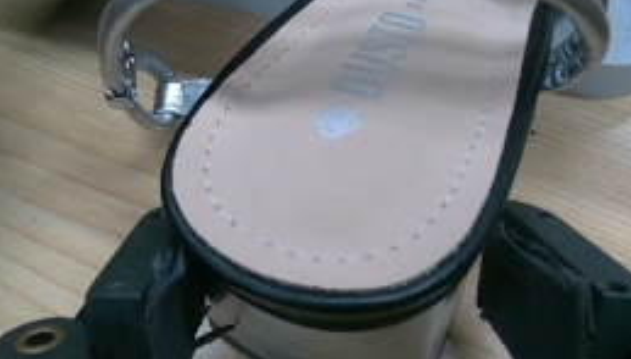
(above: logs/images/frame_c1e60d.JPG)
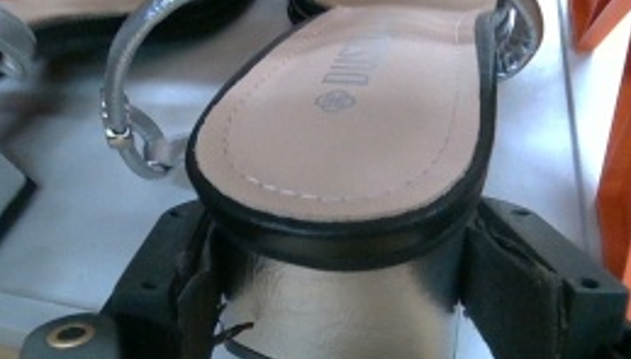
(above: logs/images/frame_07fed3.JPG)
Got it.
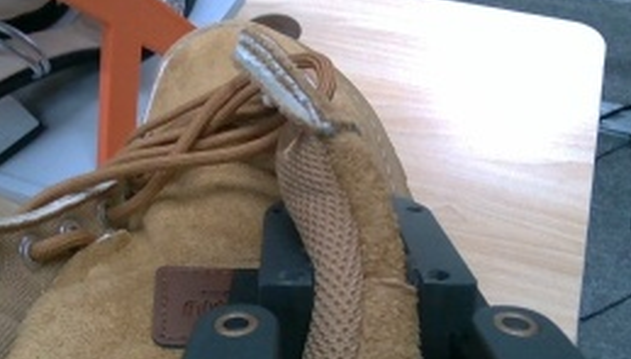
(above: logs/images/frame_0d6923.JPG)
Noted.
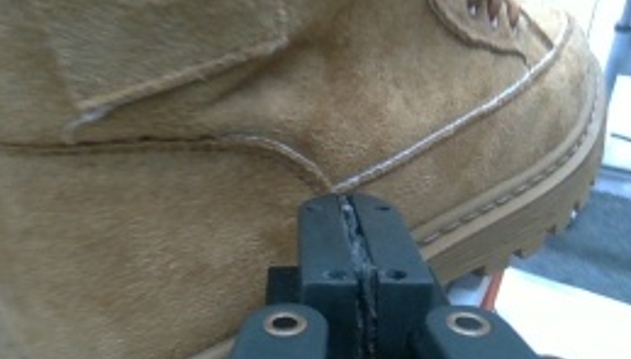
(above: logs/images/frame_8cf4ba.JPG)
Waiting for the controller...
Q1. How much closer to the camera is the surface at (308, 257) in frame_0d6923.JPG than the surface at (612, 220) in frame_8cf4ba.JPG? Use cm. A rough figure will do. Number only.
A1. 129

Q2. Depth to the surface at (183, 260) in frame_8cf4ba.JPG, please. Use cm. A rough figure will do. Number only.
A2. 12

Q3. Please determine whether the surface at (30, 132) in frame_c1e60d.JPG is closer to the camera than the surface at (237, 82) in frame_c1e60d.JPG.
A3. no

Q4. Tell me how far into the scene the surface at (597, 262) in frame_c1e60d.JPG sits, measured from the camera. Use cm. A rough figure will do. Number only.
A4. 7

